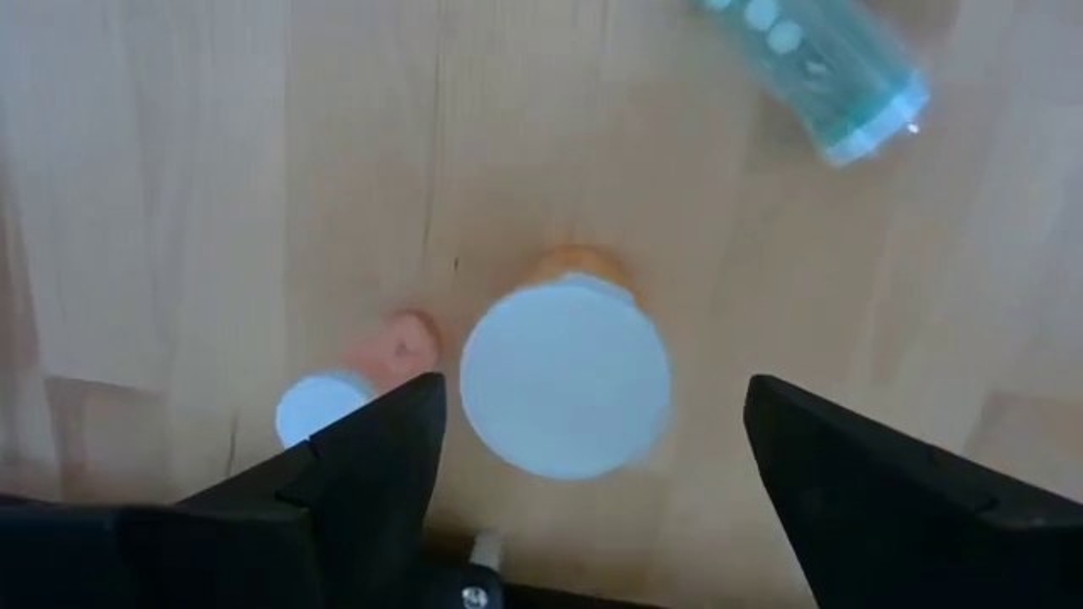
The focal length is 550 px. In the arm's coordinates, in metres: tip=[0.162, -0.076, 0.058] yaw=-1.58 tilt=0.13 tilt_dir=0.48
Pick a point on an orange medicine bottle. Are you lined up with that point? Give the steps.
Orange medicine bottle: pixel (564, 376)
Going straight down, the gripper lands at: (596, 391)
Offset right in the image ≈ -0.006 m
Offset up in the image ≈ 0.003 m
Image right, in the arm's axes = (cos(yaw), sin(yaw)) = (cos(-1.58), sin(-1.58)) = (-0.009, -1.000)
Image up, in the arm's axes = (-sin(yaw), cos(yaw)) = (1.000, -0.009)
Move = offset right × image right + offset up × image up = -0.006 × (-0.009, -1.000) + 0.003 × (1.000, -0.009) = (0.003, 0.006) m
New position = tip + move = (0.162, -0.076) + (0.003, 0.006) = (0.165, -0.070) m
Distance to move = √(0.003² + 0.006²) = 0.007 m
Lined up (within 0.02 m)? 0.007 < 0.02, so yes
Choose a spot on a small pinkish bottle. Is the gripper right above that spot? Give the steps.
Small pinkish bottle: pixel (339, 398)
Going straight down, the gripper lands at: (596, 391)
Offset right in the image ≈ -0.059 m
Offset up in the image ≈ -0.006 m
Image right, in the arm's axes = (cos(yaw), sin(yaw)) = (cos(-1.58), sin(-1.58)) = (-0.009, -1.000)
Image up, in the arm's axes = (-sin(yaw), cos(yaw)) = (1.000, -0.009)
Move = offset right × image right + offset up × image up = -0.059 × (-0.009, -1.000) + (-0.006) × (1.000, -0.009) = (-0.005, 0.059) m
New position = tip + move = (0.162, -0.076) + (-0.005, 0.059) = (0.157, -0.017) m
Distance to move = √((-0.005)² + 0.059²) = 0.059 m
Lined up (within 0.02 m)? 0.059 ≥ 0.02, so no
